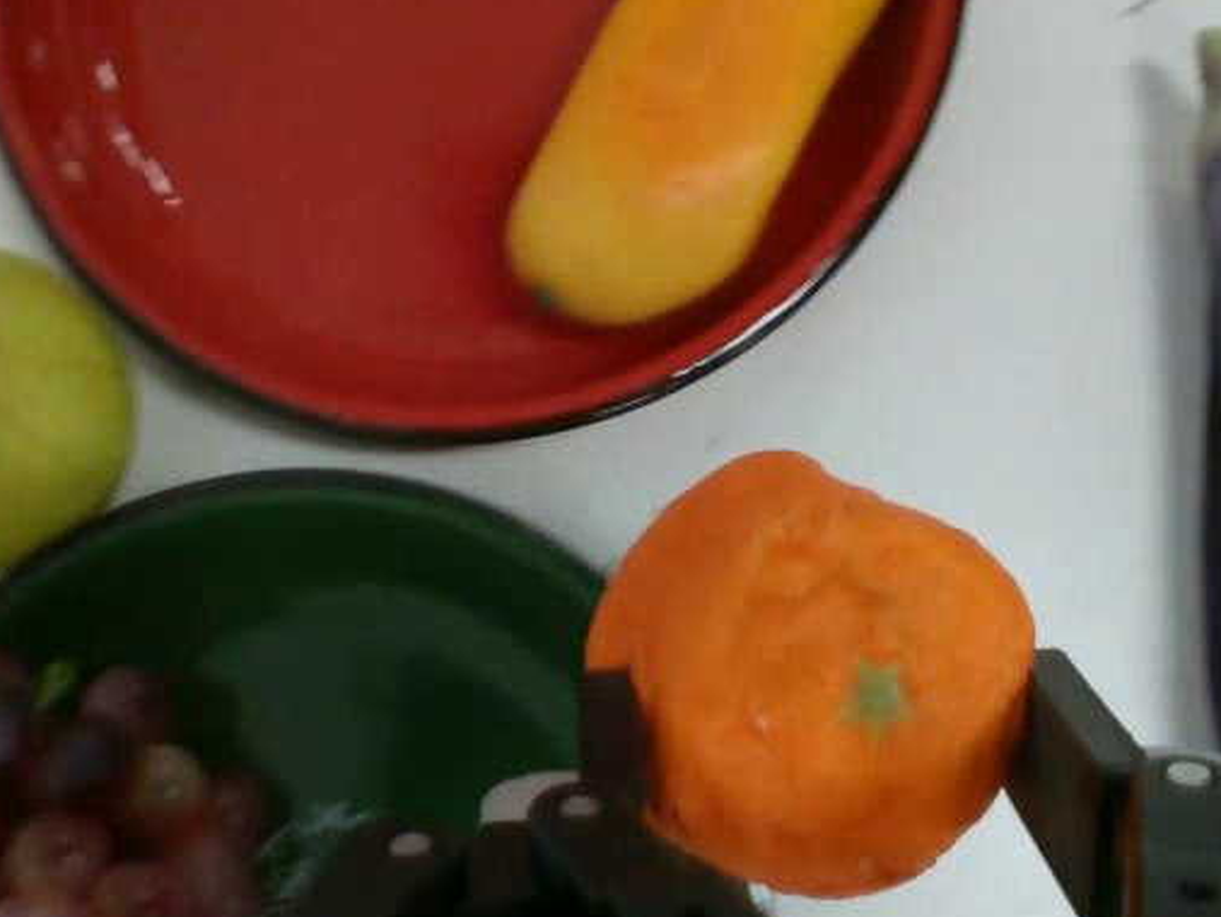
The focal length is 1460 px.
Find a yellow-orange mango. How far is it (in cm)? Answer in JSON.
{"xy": [684, 133], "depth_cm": 31.4}
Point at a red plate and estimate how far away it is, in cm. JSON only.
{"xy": [278, 206], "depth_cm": 36.4}
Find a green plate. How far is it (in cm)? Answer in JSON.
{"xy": [384, 616], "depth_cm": 35.4}
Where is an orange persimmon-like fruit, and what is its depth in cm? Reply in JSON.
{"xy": [819, 667], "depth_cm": 17.8}
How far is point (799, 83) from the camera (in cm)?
31.6
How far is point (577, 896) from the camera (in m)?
0.13
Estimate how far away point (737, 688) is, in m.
0.18
